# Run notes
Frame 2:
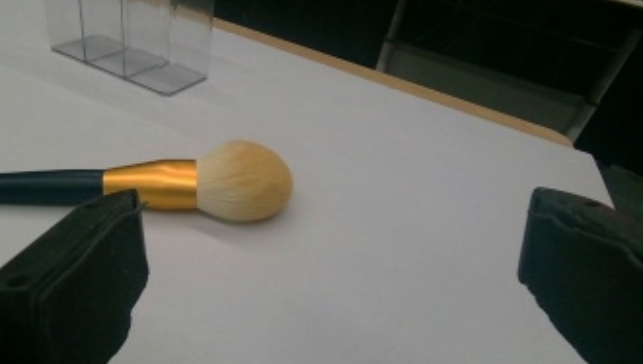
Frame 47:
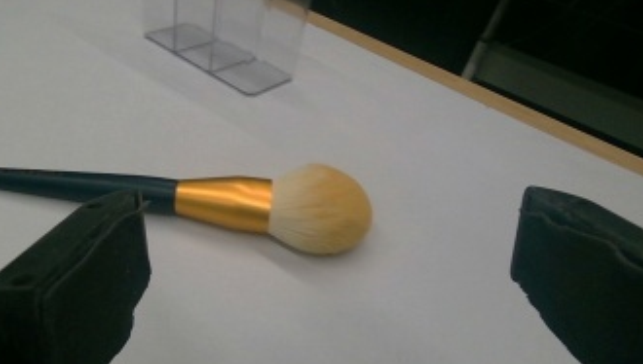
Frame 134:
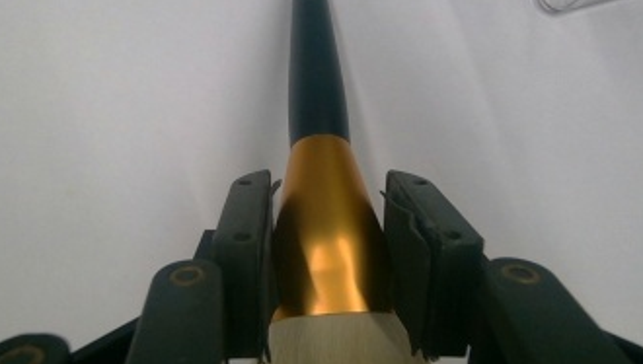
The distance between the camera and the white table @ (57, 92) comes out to 6 inches.
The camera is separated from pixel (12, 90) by 6 inches.
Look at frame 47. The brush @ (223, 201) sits 8 inches from the camera.
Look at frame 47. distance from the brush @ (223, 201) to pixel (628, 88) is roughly 70 inches
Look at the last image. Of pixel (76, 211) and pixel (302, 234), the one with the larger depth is pixel (76, 211).
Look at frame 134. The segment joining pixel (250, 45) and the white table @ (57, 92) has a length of 3 inches.
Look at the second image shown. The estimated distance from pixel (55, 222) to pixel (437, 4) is 67 inches.
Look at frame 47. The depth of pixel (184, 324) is 7 inches.
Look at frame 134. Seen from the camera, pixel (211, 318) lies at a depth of 2 inches.
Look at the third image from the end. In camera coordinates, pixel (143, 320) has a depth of 7 inches.
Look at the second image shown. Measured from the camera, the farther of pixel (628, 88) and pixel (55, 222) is pixel (628, 88).
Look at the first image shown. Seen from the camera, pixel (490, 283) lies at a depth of 9 inches.
